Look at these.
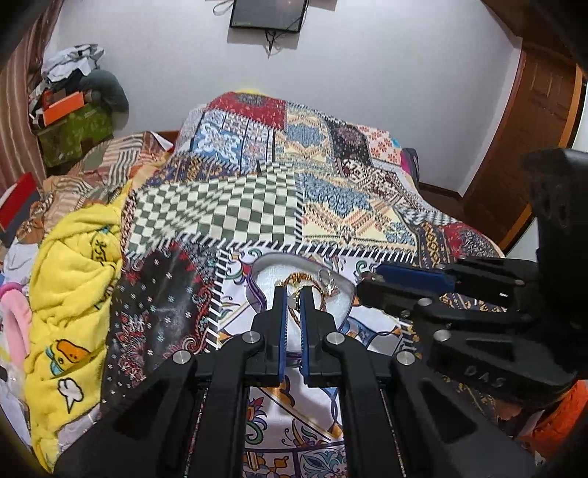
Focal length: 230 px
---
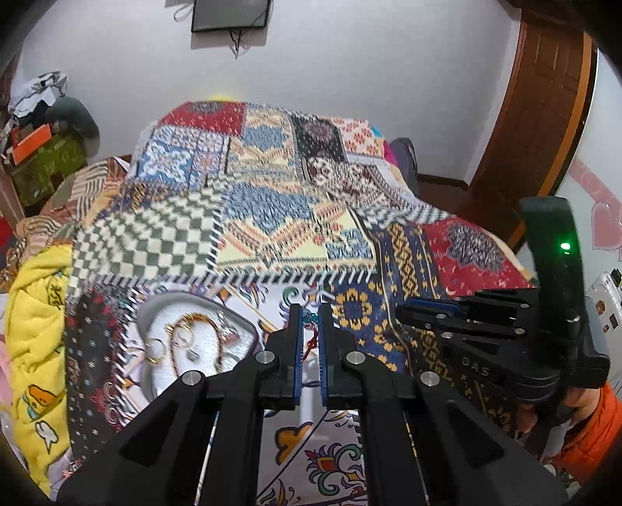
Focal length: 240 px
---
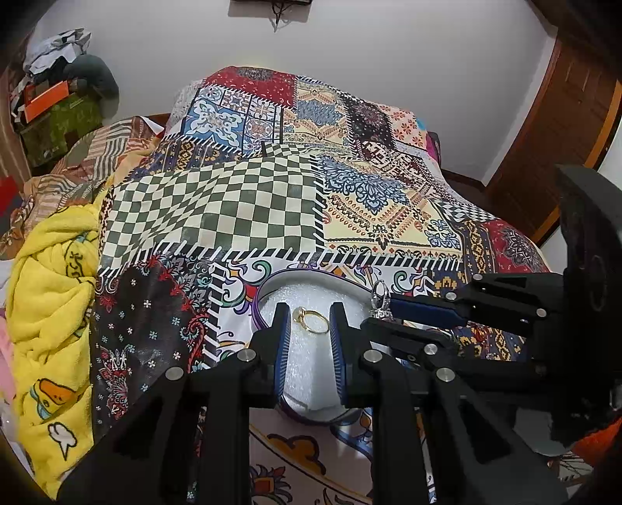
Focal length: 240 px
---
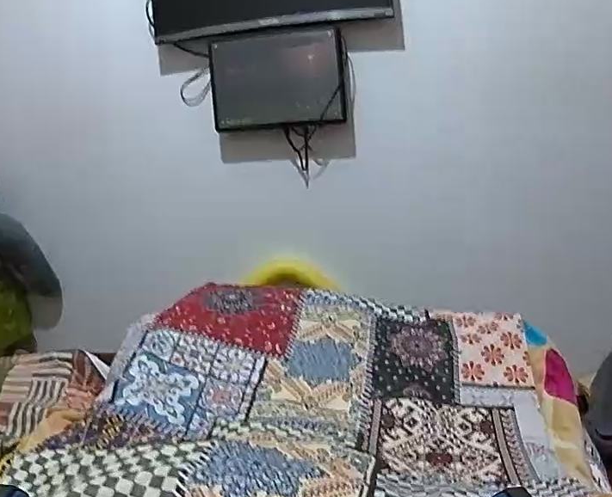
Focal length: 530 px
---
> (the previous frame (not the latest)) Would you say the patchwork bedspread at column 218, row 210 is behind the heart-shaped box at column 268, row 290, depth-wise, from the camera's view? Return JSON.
{"answer": true}
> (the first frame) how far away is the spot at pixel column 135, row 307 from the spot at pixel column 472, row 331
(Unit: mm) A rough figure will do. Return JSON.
{"answer_mm": 308}
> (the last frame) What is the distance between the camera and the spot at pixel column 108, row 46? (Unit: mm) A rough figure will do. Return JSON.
{"answer_mm": 1650}
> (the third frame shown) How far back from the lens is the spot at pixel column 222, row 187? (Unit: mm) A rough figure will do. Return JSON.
{"answer_mm": 213}
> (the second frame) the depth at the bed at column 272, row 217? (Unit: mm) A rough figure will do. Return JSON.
{"answer_mm": 271}
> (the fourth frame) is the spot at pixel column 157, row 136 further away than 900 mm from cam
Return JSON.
{"answer": true}
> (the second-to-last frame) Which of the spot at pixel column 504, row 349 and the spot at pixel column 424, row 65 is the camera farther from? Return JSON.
{"answer": "spot at pixel column 424, row 65"}
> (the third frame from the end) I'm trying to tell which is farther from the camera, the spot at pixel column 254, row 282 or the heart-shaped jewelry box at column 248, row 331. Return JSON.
{"answer": "spot at pixel column 254, row 282"}
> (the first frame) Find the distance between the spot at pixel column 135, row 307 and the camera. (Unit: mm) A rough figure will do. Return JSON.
{"answer_mm": 210}
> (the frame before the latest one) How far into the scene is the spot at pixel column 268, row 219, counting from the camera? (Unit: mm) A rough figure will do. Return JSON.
{"answer_mm": 213}
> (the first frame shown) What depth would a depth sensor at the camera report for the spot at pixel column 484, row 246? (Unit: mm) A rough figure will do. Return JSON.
{"answer_mm": 317}
